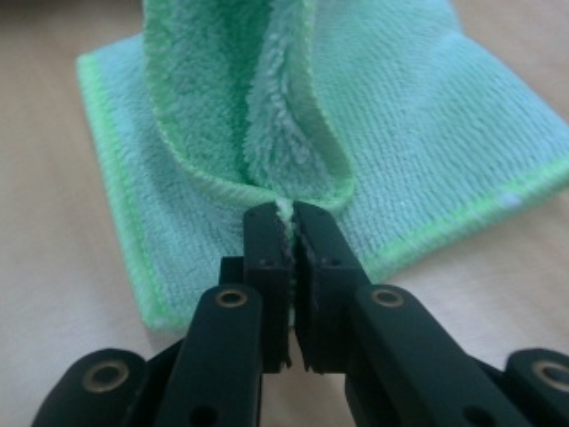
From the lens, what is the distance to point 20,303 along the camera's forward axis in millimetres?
122

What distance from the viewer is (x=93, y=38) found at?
17.4 centimetres

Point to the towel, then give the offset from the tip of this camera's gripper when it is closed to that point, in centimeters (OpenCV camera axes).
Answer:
(274, 107), offset (-0.1, -3.4, -1.3)

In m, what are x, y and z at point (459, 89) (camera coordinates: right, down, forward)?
(0.048, -0.034, 0.112)

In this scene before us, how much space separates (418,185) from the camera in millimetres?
103

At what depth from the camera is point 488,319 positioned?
0.111 m

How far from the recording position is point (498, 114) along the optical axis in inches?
4.08

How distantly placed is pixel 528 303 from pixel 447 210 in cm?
3.9

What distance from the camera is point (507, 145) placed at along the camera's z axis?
0.101 meters

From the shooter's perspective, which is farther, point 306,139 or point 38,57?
point 38,57

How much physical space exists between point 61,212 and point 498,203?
0.140 meters

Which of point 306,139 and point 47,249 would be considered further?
point 47,249

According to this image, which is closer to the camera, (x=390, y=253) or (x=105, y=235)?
(x=390, y=253)

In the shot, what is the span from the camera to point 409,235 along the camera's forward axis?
0.098 meters

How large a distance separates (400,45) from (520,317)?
88mm

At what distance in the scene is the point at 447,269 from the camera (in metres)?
0.110

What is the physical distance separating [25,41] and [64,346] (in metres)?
0.153

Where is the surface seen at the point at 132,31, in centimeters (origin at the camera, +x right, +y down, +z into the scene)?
(-7.1, -8.5, 17.4)
